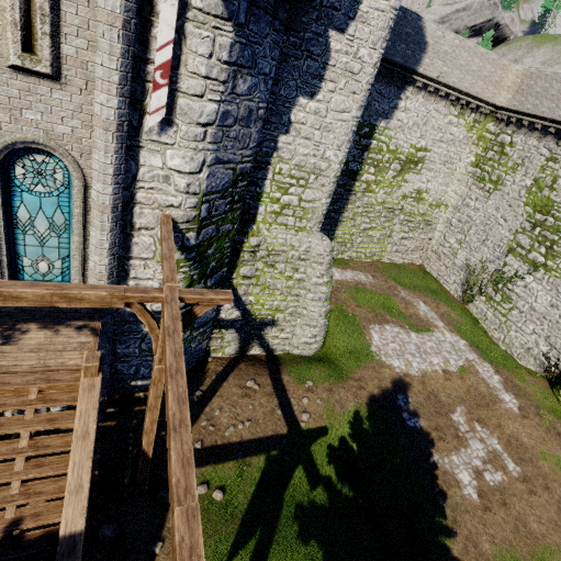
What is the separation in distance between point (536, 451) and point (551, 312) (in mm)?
8680

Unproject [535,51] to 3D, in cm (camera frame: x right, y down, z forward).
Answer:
(4022, -3626, 5054)

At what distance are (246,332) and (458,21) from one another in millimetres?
63187

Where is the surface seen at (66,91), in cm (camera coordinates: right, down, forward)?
(-446, -397, 746)

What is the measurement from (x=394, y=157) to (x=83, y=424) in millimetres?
23327

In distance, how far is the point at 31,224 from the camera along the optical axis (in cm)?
904

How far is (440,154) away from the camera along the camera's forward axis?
24.7 meters

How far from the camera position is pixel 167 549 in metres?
9.30

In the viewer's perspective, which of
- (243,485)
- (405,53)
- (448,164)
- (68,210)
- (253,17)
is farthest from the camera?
(448,164)

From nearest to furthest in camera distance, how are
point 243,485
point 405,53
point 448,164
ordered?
1. point 243,485
2. point 405,53
3. point 448,164

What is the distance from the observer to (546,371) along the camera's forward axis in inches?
808

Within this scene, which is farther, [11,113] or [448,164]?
[448,164]

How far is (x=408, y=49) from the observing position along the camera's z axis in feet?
63.5

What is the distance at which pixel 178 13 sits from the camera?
23.6ft

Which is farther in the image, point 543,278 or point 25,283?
point 543,278

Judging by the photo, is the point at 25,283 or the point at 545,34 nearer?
the point at 25,283

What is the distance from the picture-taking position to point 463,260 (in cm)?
2610

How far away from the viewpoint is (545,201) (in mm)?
20678

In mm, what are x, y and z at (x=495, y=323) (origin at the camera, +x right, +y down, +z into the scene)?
(14965, 2931, 23582)

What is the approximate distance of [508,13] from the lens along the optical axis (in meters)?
51.4

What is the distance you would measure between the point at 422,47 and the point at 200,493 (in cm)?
2424

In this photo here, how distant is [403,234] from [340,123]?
16.2 metres

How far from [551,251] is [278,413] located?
1912 cm
